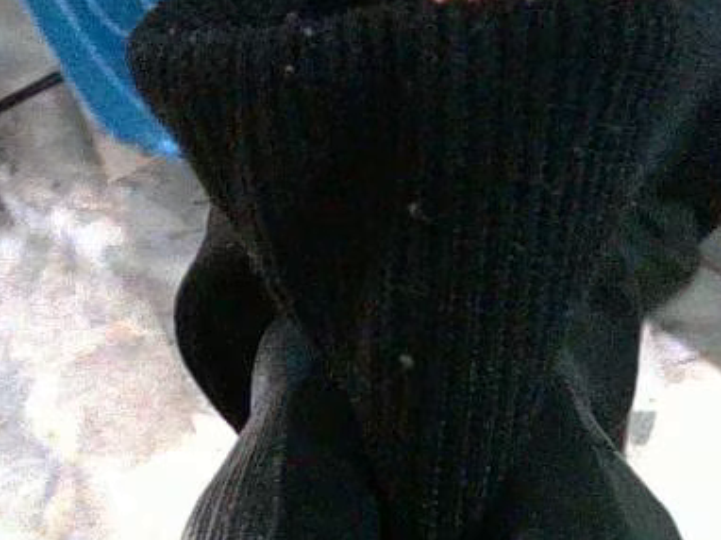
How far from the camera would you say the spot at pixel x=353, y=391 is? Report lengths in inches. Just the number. 2.4
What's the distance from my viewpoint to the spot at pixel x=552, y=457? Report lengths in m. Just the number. 0.060
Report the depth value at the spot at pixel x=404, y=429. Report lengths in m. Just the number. 0.058
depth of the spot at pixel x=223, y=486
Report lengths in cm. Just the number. 6.1
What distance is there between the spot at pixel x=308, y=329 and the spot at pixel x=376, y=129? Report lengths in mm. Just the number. 18
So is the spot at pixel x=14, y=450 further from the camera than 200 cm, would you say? nope
